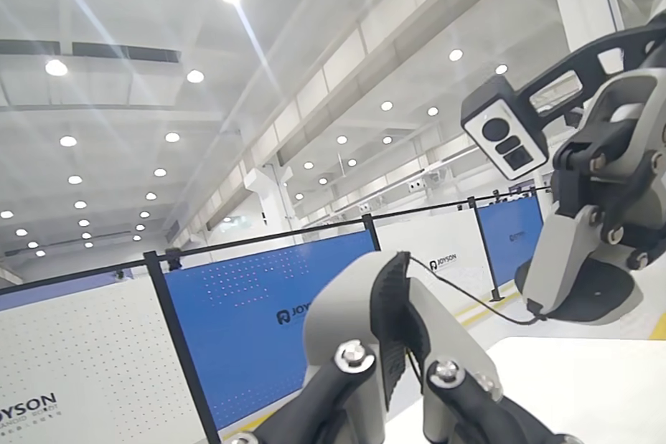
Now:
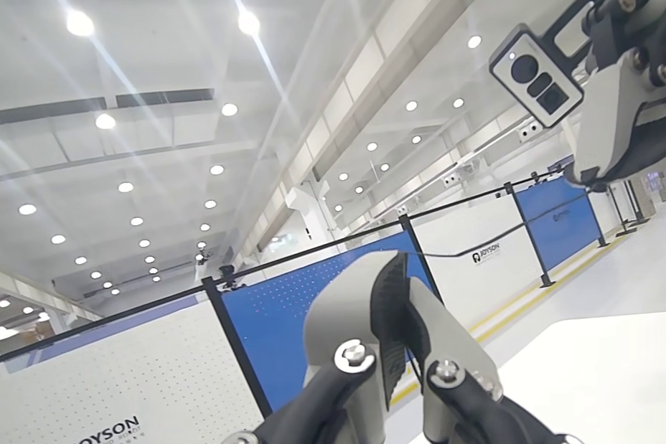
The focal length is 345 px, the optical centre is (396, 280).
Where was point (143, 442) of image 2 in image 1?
[59, 421]
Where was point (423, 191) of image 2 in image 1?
[387, 192]
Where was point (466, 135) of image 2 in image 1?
[436, 144]
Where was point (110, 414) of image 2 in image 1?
[25, 387]
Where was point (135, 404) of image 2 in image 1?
[54, 379]
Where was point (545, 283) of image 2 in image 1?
[495, 298]
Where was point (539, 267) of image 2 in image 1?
[491, 281]
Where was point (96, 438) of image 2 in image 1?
[7, 412]
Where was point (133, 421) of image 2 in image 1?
[50, 398]
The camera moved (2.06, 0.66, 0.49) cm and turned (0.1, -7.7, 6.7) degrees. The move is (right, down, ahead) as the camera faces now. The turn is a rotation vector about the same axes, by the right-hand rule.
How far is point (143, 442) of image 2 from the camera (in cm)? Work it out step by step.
Same point in image 1: (59, 421)
Lens distortion: too large to triangulate
Depth by eye ≈ 165.4 cm
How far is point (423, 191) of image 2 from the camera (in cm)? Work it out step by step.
Same point in image 1: (387, 192)
Lens distortion: small
With the camera's turn undone = (387, 192) rotated by (-0.1, 7.7, -6.7) degrees = (423, 191)
Disparity in x = 423 - 423 = 0 px, too small to triangulate
Depth by eye ≈ 717.0 cm
